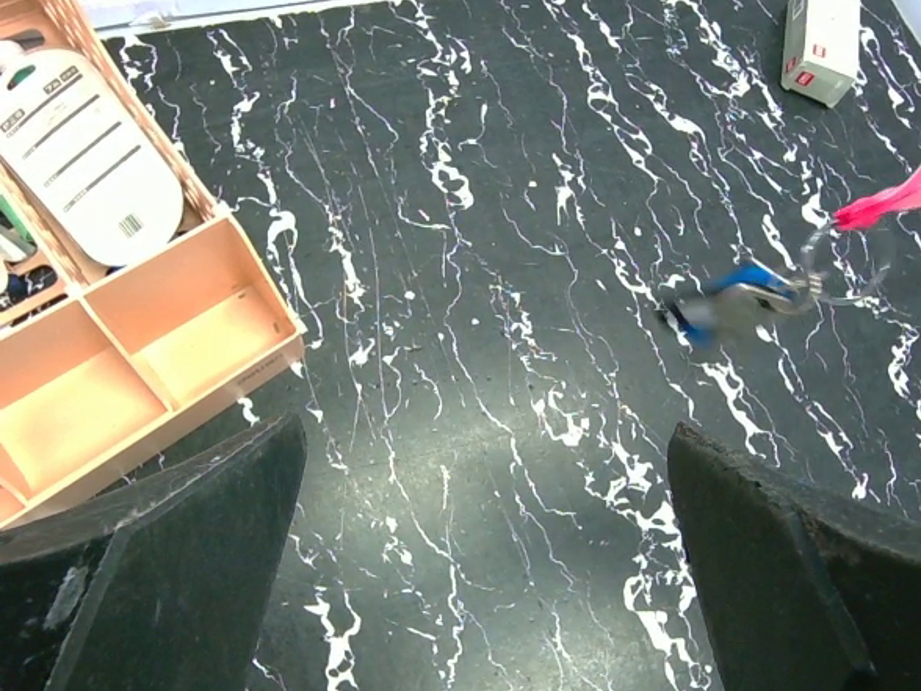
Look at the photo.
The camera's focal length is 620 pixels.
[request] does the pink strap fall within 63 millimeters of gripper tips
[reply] no
